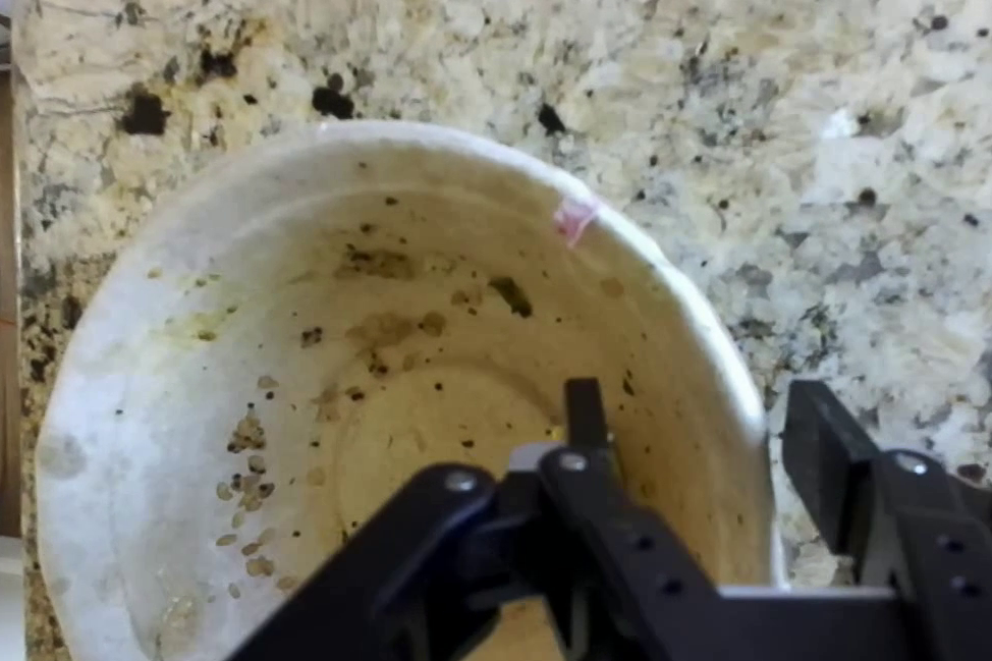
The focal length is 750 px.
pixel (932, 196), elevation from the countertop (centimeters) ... 0.0
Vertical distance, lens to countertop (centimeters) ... 22.7
